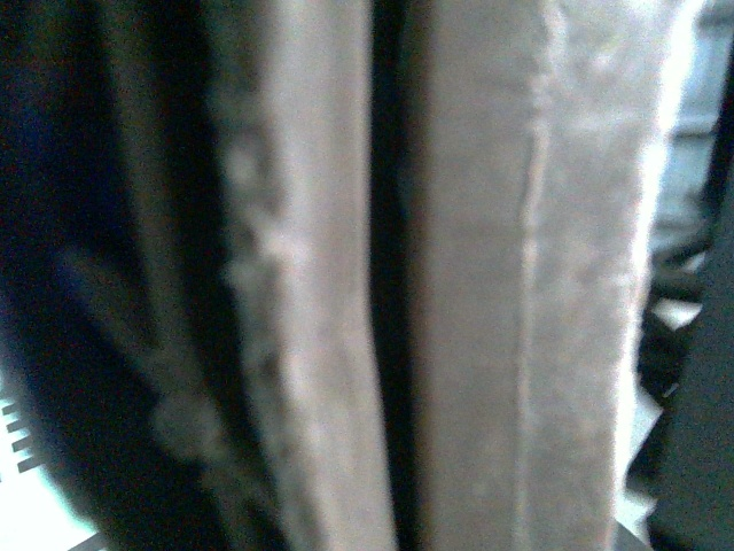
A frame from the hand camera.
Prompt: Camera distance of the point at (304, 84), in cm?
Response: Around 6.1 cm

